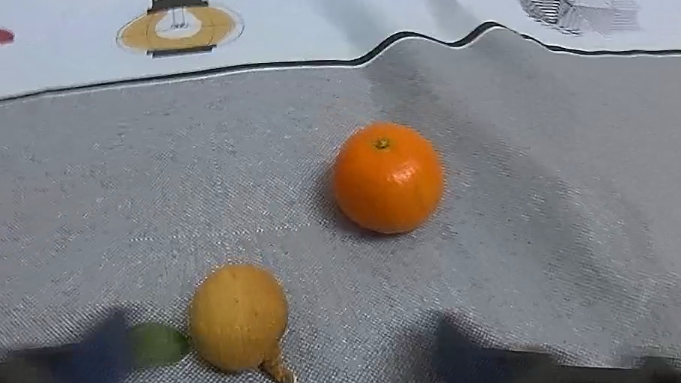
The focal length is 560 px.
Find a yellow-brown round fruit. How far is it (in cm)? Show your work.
Pixel: (240, 307)
Endpoints: (233, 265), (243, 370)
Apparent size = sqrt((243 - 233)^2 + (370 - 265)^2) = 105 px
True size: about 3.0 cm
Depth = focal length * true size / apparent size = 560 * 3.0 / 105 = 16.0 cm
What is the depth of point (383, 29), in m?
0.276
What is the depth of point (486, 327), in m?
0.161
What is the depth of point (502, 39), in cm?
25.9
